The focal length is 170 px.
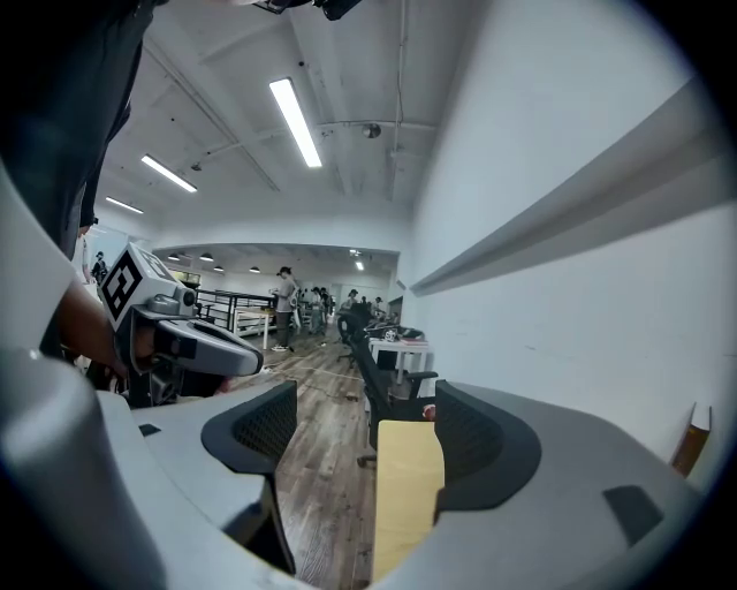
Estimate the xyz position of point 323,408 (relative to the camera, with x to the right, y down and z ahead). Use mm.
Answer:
(-433, 1090, 1536)

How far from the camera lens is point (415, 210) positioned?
254.9 cm

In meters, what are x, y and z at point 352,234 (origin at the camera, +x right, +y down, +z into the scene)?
(-0.233, -1.051, 2.801)

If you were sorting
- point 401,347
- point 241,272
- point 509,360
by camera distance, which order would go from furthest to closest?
point 241,272 > point 401,347 > point 509,360

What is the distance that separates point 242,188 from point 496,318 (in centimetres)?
477.3

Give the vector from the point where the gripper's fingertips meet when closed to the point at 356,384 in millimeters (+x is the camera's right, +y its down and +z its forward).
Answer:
(-131, 1072, 2040)

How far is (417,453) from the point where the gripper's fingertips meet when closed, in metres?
0.430

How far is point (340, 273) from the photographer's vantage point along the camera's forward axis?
14.237 ft

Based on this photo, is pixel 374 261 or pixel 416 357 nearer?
pixel 416 357

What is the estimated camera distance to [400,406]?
3.438ft

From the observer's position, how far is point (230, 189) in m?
2.930

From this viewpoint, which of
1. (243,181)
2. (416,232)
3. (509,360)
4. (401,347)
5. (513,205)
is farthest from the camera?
(243,181)

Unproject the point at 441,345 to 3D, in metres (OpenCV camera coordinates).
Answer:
(0.681, 0.431, 1.501)

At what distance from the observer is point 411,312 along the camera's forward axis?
103.83 inches

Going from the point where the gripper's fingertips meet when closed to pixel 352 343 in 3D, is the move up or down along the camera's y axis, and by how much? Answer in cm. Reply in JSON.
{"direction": "down", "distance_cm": 14.0}

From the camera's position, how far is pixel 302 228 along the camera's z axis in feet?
9.405

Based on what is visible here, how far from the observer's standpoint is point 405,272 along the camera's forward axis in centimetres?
270.7

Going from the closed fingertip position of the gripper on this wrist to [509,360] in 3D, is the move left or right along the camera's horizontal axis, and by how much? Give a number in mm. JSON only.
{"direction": "right", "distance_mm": 668}

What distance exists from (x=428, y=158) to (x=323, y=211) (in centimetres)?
190.6

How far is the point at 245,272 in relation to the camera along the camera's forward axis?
4338 mm

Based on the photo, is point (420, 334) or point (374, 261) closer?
point (420, 334)

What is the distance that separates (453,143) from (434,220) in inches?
27.88

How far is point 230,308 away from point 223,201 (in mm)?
2463

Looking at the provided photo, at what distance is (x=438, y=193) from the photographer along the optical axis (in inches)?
57.39

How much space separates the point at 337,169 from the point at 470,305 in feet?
8.730

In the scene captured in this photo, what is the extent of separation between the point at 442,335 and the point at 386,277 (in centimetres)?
294.3

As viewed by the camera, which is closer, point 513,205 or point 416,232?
point 513,205
